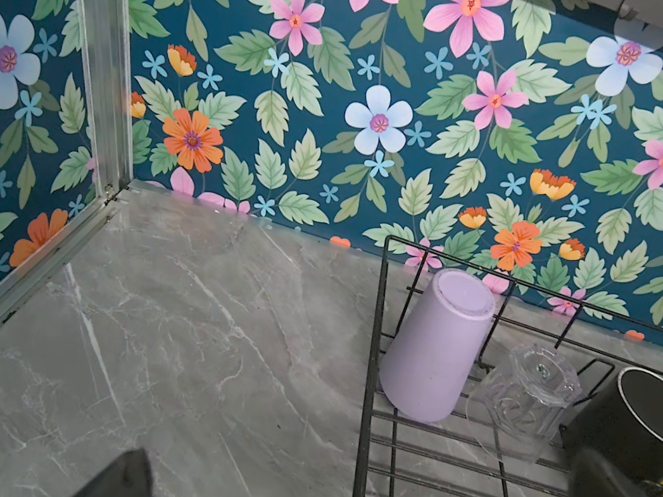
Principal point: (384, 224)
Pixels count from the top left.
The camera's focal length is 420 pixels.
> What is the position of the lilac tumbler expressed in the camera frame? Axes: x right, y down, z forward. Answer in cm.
7.1, 8.2, 37.2
